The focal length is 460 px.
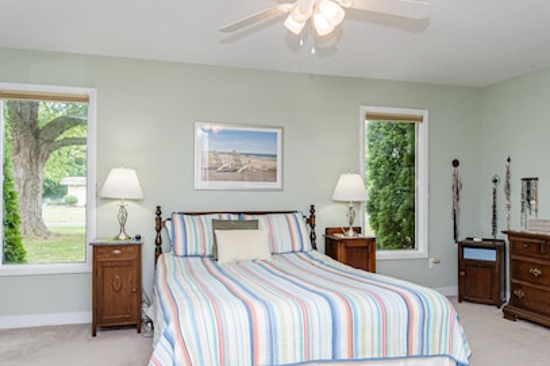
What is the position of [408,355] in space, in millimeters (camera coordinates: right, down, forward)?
(737, 954, 2559)

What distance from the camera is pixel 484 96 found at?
18.7 feet

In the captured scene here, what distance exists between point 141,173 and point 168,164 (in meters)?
0.28

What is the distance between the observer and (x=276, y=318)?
2387 millimetres

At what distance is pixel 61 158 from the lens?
4503mm

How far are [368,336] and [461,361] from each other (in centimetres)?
61

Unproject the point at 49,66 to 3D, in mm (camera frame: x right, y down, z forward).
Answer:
(-2139, -1100, 4335)

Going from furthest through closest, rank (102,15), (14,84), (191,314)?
(14,84) → (102,15) → (191,314)

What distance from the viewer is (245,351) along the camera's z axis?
7.61ft

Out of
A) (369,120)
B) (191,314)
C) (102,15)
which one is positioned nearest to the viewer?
(191,314)

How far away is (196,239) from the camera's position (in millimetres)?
4236

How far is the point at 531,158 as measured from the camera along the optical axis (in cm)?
503

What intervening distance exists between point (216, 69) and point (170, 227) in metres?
1.72

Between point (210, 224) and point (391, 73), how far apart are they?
260cm

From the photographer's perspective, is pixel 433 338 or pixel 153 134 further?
pixel 153 134

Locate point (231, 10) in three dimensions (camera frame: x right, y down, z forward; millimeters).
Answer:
(-314, -1252, 3324)

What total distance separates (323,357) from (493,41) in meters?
3.13

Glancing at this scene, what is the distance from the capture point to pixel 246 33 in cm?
381

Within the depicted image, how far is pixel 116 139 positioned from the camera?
14.8 ft

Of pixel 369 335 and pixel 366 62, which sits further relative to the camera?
pixel 366 62

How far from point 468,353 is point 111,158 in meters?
3.49

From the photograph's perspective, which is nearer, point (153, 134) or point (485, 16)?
point (485, 16)

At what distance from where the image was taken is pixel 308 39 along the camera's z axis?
402 centimetres
